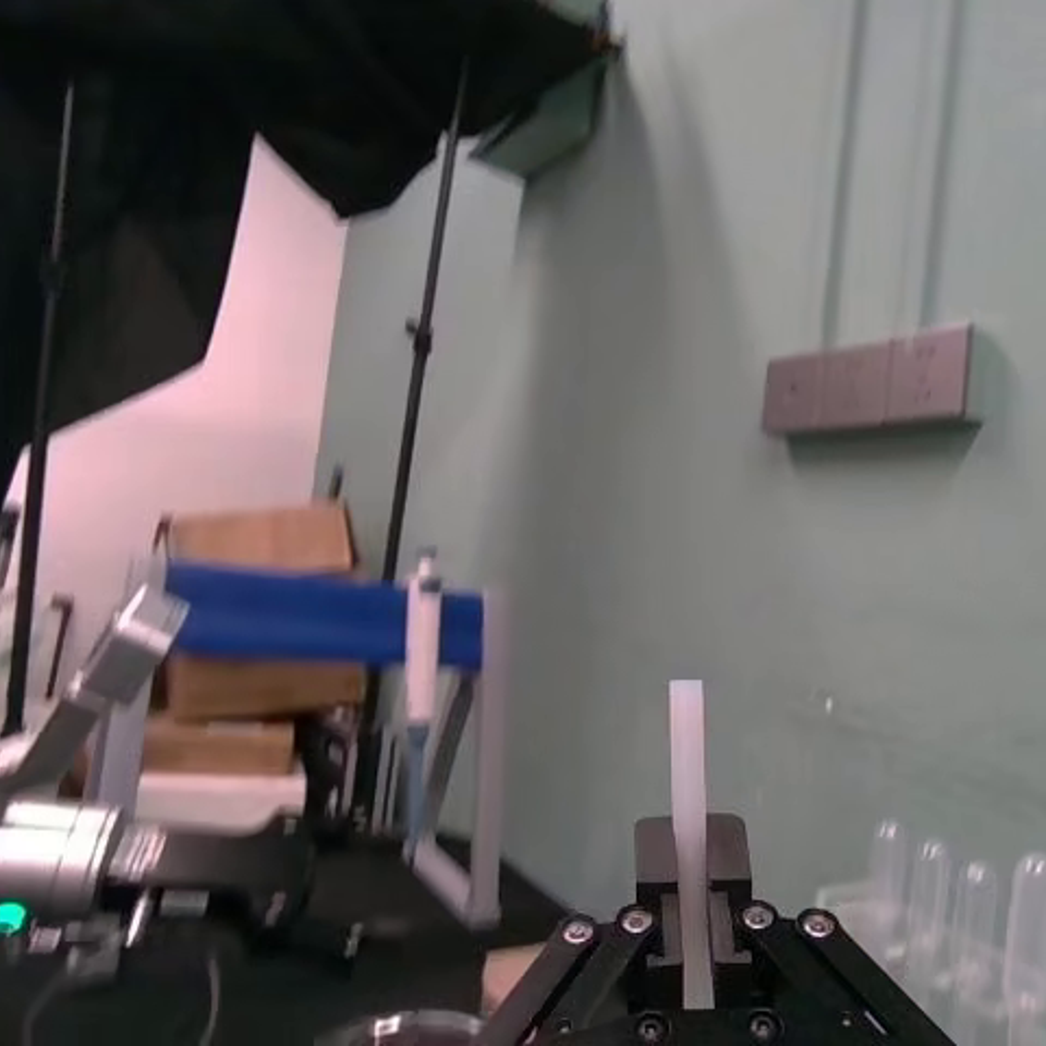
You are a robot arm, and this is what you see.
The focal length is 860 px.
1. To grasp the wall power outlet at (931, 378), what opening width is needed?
The breadth of the wall power outlet at (931, 378) is about 8.8 centimetres.
